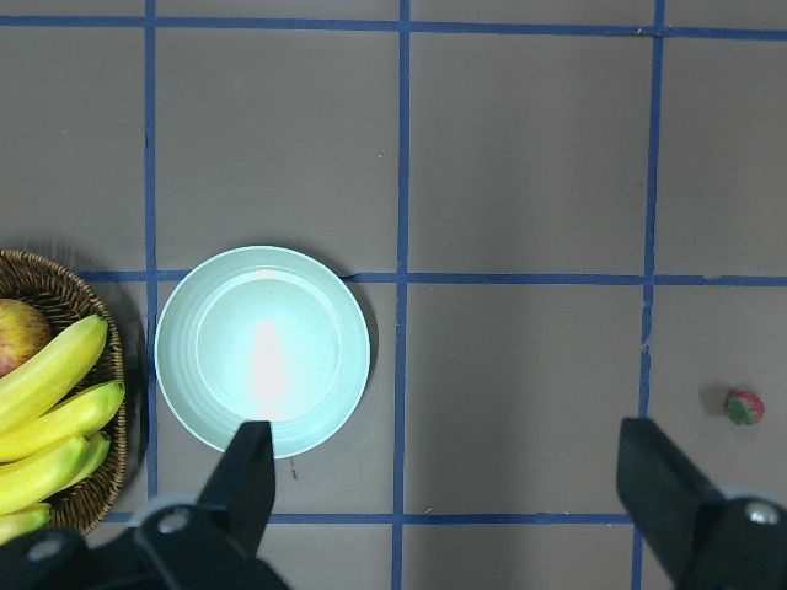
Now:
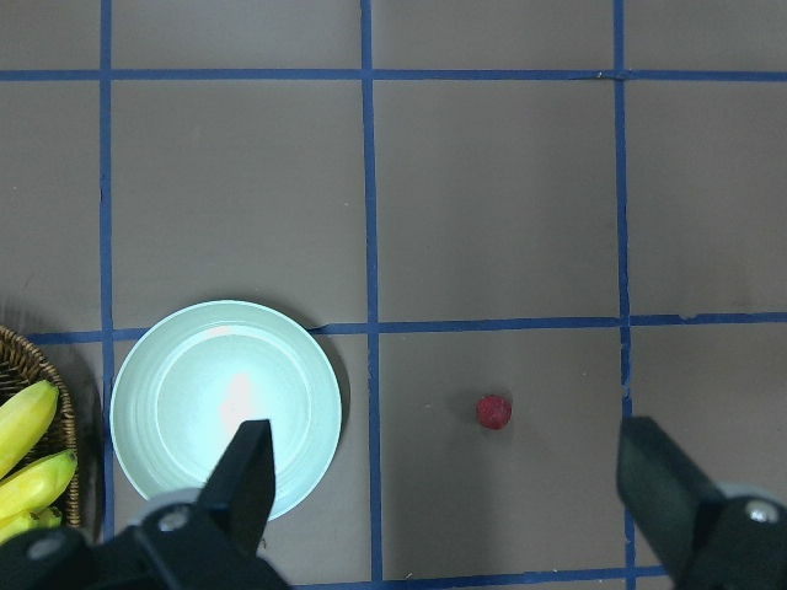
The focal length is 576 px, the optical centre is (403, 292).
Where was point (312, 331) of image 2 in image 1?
[345, 278]
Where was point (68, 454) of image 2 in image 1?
[116, 383]
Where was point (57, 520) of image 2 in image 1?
[106, 443]
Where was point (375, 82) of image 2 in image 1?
[412, 35]
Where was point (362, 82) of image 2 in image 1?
[399, 34]
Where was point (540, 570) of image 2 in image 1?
[552, 512]
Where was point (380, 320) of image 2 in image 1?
[409, 270]
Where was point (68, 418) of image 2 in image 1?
[116, 351]
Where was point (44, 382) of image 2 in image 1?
[94, 317]
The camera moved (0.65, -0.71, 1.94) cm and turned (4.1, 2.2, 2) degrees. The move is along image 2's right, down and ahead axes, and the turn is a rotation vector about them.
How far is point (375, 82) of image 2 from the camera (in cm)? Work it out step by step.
Same point in image 1: (412, 35)
Lens distortion: small
With the camera's turn undone = (412, 35) rotated by (-4.1, -2.2, -2) degrees = (382, 83)
Parallax in x = 382 − 375 = 7 px, too small to triangulate
Estimated depth ≈ 52.8 cm
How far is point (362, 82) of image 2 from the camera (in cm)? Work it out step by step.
Same point in image 1: (399, 34)
Lens distortion: small
With the camera's turn undone = (399, 34) rotated by (-4.1, -2.2, -2) degrees = (369, 82)
Parallax in x = 369 − 362 = 7 px, too small to triangulate
Estimated depth ≈ 52.8 cm
